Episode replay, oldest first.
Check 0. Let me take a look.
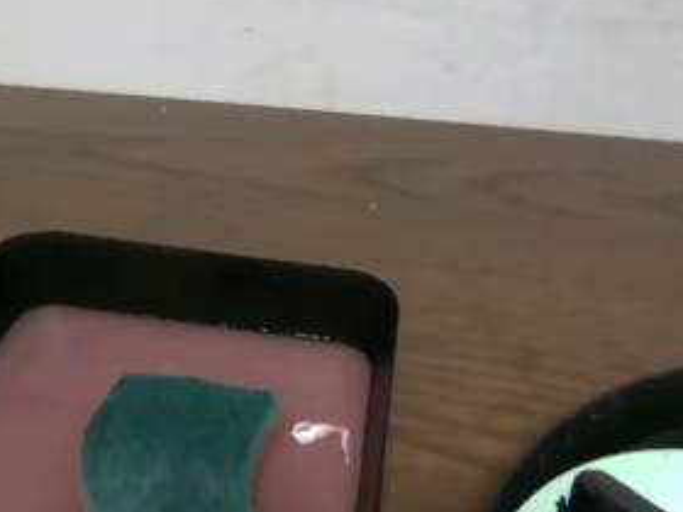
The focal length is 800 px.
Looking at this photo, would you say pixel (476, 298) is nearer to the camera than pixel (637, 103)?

yep

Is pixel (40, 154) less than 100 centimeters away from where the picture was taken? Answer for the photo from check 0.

yep

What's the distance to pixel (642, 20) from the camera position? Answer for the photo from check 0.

about 55.8 centimeters

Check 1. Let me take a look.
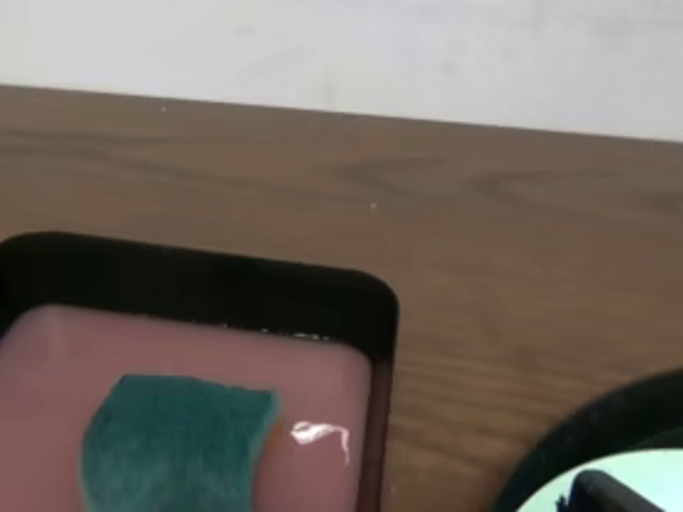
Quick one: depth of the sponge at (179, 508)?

about 25.7 centimeters

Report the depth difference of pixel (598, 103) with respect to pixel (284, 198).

about 9.7 centimeters

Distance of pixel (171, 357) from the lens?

about 35.8 centimeters

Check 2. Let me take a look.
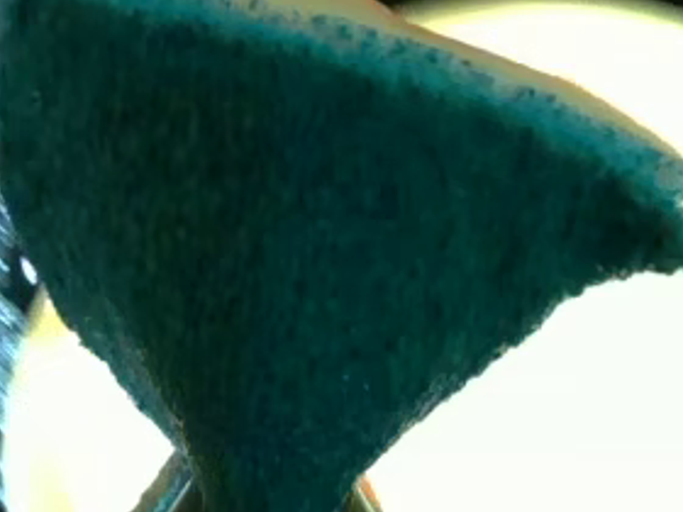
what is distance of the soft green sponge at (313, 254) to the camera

about 6.5 centimeters

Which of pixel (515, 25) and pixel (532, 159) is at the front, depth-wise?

pixel (532, 159)

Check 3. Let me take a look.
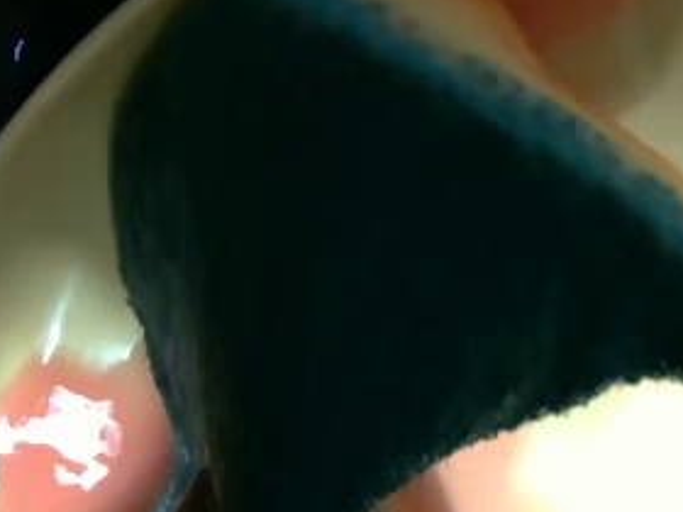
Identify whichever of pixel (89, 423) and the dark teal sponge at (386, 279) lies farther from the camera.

pixel (89, 423)

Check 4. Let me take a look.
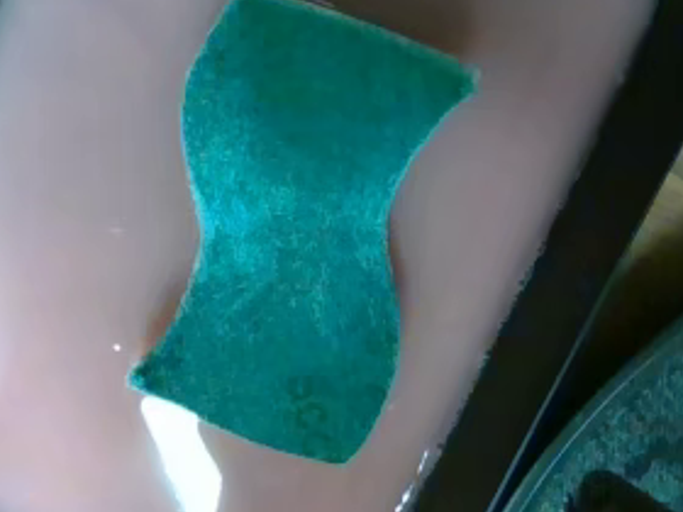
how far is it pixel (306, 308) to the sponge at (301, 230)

about 2.1 centimeters

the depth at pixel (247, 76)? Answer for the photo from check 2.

about 6.1 centimeters

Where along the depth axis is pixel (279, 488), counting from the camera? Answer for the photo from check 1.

about 30.1 centimeters

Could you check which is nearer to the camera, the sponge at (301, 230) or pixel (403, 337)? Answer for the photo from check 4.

the sponge at (301, 230)

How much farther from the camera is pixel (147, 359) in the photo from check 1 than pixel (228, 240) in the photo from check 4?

14.5 centimeters

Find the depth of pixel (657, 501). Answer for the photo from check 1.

about 29.9 centimeters

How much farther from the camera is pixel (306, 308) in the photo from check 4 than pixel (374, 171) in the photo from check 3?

14.3 centimeters

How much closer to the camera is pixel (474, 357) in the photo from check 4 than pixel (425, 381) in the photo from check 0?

11.9 centimeters

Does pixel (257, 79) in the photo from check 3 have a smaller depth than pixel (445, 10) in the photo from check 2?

yep

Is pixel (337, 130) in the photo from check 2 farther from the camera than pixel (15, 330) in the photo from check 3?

nope

